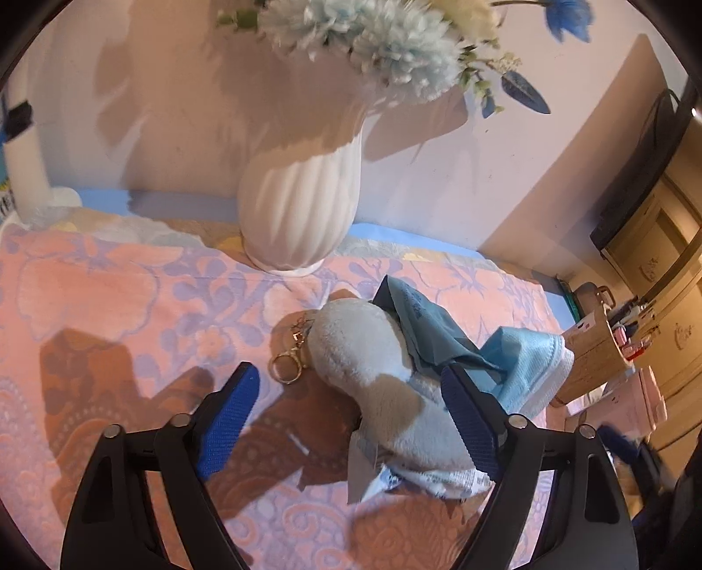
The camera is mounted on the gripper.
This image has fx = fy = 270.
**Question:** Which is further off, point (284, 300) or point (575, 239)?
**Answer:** Point (575, 239)

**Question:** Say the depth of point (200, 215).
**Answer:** 0.224m

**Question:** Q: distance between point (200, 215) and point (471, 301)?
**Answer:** 0.304m

